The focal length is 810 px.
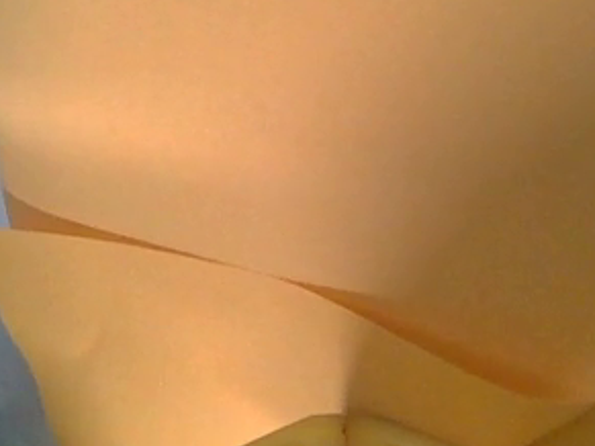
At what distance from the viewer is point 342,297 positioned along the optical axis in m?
0.088

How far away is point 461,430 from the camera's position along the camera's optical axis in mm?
83

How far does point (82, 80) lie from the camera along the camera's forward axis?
10.5 centimetres

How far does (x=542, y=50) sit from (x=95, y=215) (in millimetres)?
71

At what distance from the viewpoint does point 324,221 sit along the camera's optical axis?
0.086 metres

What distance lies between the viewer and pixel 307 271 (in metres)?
0.090

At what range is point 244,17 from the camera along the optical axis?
84 millimetres

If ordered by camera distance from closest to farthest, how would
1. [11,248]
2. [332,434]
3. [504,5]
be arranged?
[504,5] < [332,434] < [11,248]

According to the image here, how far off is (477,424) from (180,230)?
0.043m

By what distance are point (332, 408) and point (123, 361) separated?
0.040 metres

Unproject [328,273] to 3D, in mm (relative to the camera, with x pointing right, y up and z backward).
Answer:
(3, -5, -88)

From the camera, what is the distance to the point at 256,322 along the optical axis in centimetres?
9.9

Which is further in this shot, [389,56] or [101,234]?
[101,234]

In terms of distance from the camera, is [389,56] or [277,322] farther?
[277,322]

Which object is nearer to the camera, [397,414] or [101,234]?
[397,414]

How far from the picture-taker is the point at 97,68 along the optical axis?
0.337 feet

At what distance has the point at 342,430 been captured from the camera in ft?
0.286

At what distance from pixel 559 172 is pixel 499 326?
0.67 inches

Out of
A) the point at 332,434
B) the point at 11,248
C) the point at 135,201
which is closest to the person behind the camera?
the point at 332,434

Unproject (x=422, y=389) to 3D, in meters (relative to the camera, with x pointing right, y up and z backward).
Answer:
(0.013, -0.017, -0.085)

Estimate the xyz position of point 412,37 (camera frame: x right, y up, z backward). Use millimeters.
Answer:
(10, 17, -71)

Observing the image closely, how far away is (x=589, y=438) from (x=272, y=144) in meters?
0.043

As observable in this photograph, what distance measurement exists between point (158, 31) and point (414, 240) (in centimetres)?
3.9
